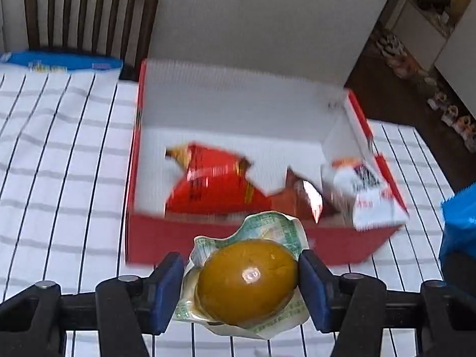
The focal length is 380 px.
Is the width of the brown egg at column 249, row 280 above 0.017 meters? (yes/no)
yes
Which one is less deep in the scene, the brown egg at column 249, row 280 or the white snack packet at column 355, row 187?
the brown egg
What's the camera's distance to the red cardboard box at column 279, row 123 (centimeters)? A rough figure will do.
around 52 centimeters
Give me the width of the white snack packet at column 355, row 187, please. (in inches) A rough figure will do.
around 2 inches
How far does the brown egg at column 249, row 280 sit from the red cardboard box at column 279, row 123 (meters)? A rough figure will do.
around 0.41 meters
